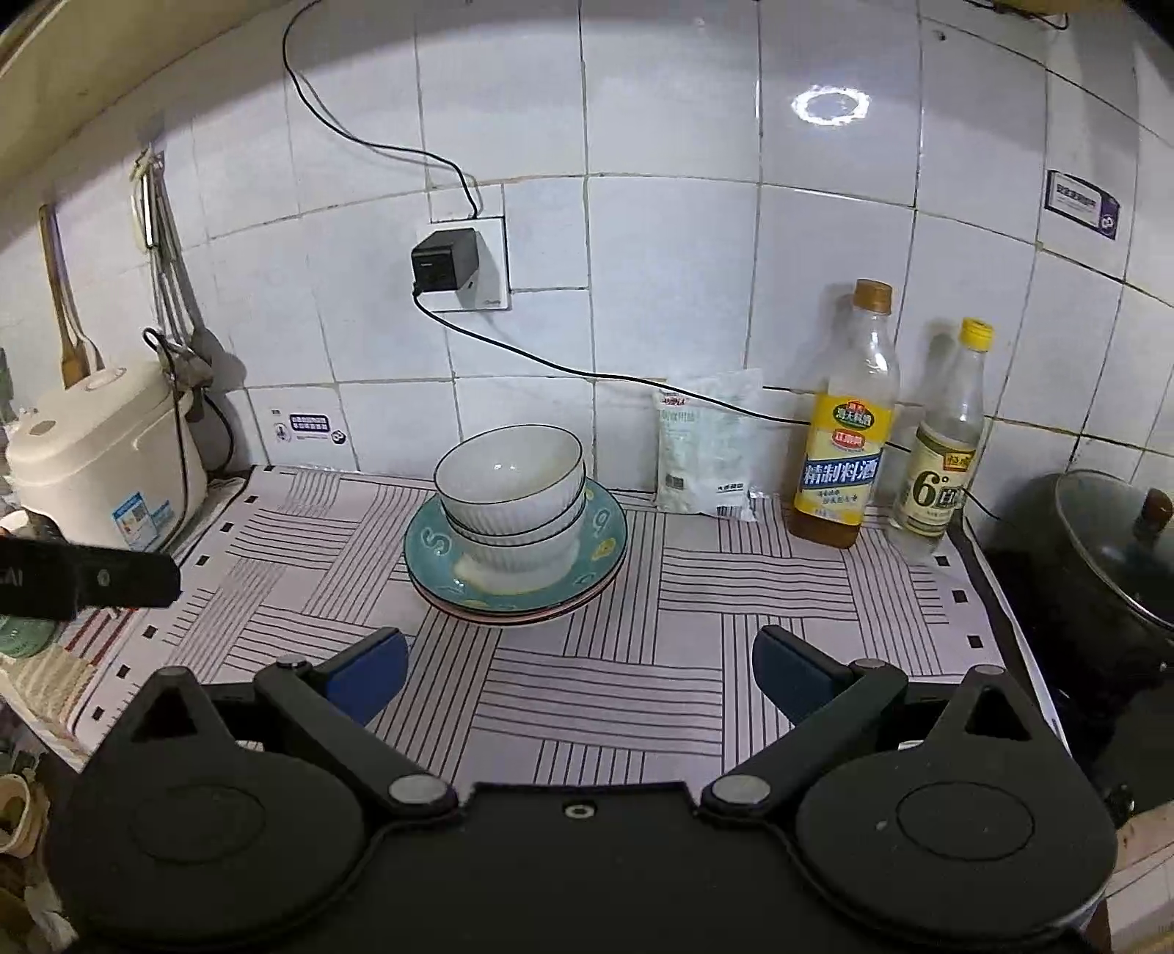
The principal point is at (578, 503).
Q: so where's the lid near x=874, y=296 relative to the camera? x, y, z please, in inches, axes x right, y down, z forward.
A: (9.5, -6.9, 15.0)
